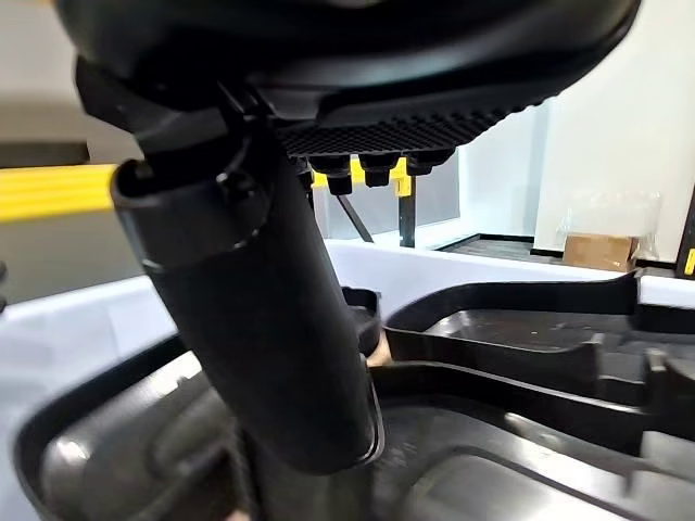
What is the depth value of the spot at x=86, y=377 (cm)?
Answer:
Roughly 25.1 centimeters from the viewpoint.
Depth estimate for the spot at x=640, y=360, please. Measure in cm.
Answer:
Estimated at 16.6 centimeters.
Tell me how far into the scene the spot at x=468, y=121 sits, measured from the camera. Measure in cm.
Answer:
6.2 centimeters, roughly.
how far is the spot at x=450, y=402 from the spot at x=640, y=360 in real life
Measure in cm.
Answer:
Somewhere around 10.3 centimeters.
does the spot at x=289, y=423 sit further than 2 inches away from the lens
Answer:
Yes
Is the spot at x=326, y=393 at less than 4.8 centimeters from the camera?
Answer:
No
